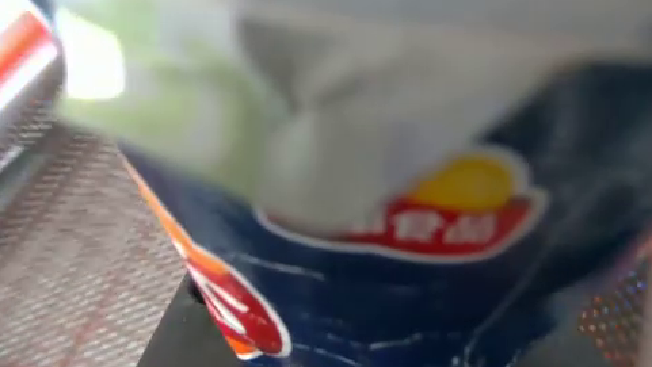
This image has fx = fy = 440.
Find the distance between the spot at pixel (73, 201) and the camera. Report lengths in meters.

It's roughly 0.433 m from the lens.

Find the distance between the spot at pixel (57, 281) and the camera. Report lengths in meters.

It's roughly 0.392 m from the lens.

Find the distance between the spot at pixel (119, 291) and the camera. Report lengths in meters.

It's roughly 0.383 m from the lens.

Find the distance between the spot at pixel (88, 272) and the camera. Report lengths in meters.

It's roughly 0.395 m from the lens.

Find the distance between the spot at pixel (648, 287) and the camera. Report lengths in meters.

It's roughly 0.266 m from the lens.

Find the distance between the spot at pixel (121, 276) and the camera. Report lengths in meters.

It's roughly 0.390 m from the lens.

